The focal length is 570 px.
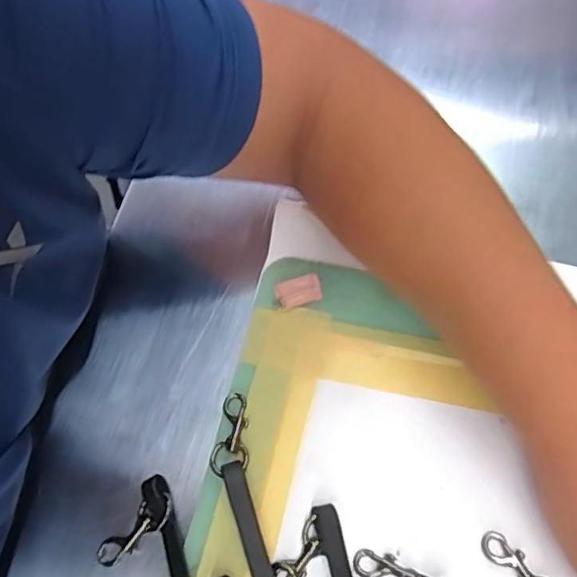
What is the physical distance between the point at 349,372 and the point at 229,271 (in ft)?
0.403

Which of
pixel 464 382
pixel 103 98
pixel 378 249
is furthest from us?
pixel 464 382

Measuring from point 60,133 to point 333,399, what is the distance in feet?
0.726

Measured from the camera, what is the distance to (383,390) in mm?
367

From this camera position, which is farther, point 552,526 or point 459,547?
point 459,547

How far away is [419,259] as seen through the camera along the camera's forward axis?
30.7 cm

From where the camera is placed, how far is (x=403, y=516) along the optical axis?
340mm

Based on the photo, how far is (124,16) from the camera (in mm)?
251

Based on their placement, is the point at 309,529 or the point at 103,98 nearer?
the point at 103,98

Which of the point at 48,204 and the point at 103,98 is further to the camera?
the point at 48,204

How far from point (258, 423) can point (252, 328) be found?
0.064m

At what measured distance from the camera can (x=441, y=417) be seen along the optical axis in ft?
1.177

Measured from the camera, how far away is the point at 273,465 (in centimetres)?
34.9

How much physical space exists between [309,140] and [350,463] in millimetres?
195

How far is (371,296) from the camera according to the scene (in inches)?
15.61

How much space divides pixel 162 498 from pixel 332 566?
10.5 cm

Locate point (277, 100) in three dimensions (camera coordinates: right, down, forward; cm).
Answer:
(-0.6, -10.3, 31.0)

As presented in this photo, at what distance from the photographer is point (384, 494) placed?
34.5 centimetres

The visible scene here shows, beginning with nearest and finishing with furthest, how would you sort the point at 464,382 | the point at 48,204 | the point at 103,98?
1. the point at 103,98
2. the point at 48,204
3. the point at 464,382

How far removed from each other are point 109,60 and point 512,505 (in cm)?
32.2

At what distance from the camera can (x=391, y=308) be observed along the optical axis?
1.285 feet

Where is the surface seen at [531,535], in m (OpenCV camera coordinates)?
(0.139, 0.141, 0.327)

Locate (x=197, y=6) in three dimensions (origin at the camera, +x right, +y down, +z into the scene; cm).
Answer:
(-4.4, -13.7, 27.4)
